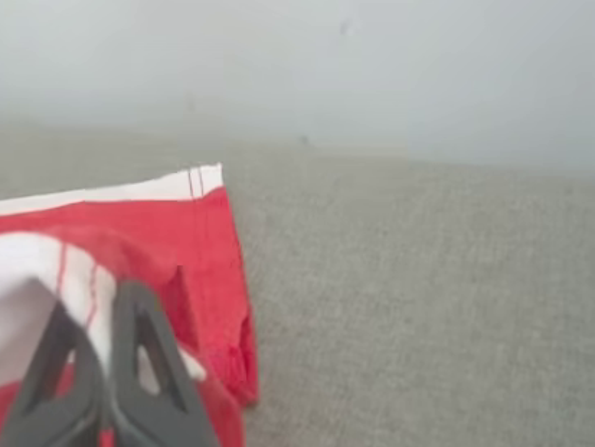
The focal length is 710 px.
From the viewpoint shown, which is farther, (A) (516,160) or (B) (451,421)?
(A) (516,160)

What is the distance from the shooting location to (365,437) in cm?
24.1

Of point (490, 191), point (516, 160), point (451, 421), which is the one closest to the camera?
point (451, 421)

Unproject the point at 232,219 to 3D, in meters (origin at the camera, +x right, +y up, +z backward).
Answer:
(-0.031, 0.002, -0.346)

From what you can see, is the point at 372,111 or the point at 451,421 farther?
the point at 372,111

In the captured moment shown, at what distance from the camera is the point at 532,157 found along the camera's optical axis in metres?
0.506

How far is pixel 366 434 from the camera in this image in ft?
0.795

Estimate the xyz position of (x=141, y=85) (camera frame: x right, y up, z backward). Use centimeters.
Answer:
(-12.1, 10.9, -55.5)

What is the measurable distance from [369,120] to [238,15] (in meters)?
0.116

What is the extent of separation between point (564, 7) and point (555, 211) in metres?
0.161

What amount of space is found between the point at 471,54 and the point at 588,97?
0.236 feet

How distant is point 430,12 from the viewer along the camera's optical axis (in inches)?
18.51

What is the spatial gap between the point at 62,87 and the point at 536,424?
1.529 ft

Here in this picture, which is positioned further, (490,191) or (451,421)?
(490,191)

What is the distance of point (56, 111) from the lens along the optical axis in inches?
23.38

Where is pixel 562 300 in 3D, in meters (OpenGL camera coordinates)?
(0.098, -0.030, -0.295)

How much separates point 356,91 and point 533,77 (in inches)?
4.20

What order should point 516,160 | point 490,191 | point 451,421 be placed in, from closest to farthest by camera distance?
point 451,421, point 490,191, point 516,160

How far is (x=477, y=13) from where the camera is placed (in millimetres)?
463

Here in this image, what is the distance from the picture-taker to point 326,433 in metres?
0.243

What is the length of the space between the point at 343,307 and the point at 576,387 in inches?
3.34

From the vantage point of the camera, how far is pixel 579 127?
0.486 metres

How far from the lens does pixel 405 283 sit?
1.003ft
